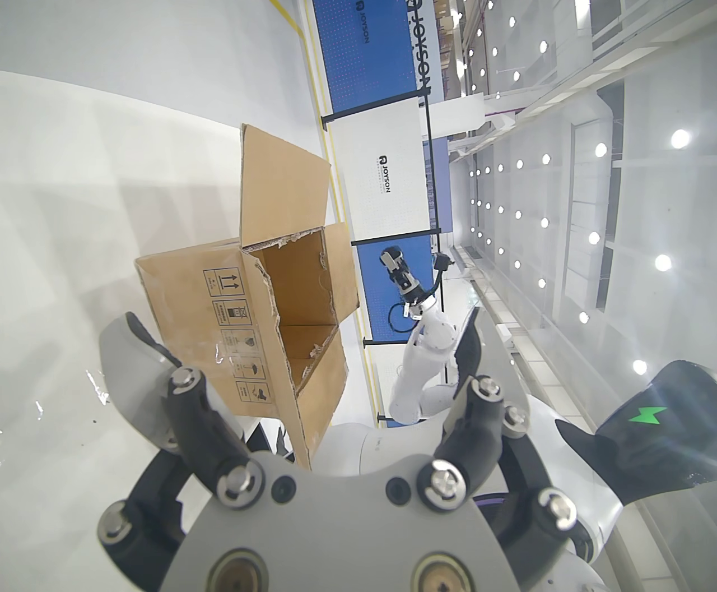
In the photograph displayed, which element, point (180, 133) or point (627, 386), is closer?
point (180, 133)

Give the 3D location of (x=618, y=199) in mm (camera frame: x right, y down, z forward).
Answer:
(4477, -1653, 4026)

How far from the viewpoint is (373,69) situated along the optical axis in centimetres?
260.1

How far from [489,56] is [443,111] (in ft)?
10.25

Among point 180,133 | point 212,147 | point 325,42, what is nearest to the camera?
point 180,133

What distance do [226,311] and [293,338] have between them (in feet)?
0.90

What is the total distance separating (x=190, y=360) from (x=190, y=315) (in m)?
0.07

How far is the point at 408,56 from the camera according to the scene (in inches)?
97.68

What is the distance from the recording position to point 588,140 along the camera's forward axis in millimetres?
4317

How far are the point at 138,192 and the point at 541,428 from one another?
74.7 centimetres

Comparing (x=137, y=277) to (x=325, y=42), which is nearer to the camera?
(x=137, y=277)

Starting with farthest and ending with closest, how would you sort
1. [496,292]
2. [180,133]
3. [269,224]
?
[496,292] > [180,133] > [269,224]

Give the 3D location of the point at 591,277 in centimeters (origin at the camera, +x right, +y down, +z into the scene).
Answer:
(451.7, -42.3, 462.8)

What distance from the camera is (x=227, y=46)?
1.47 m

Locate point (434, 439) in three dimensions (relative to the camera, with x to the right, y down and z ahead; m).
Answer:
(0.201, 0.301, 0.577)

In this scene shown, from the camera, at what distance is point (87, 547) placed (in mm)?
243

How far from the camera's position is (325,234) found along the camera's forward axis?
0.56 metres

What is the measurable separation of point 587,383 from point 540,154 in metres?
4.64

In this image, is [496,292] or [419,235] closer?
[419,235]

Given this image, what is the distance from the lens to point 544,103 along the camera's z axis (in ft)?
14.19

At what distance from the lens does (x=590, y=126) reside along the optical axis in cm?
424.1

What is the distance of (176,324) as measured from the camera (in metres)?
0.34

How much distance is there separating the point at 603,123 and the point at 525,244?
2.71m
